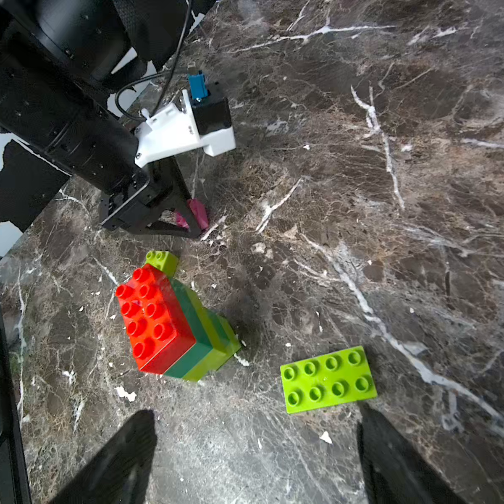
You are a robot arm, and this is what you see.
Question: For the log: distance between the red toy brick at <176, 332> and the flat lime-green studded plastic brick at <329, 378>?
Answer: approximately 11.1 centimeters

Question: Could you work out the distance between the brown marble tabletop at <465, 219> and the small pink plastic brick at <198, 209>?
Answer: approximately 25.5 centimeters

Question: What is the distance between the camera and the red toy brick at <176, 332>?
Answer: approximately 16.9 centimeters

Question: How far off is the brown marble tabletop from whoever took this picture?
Answer: approximately 21.3 centimeters

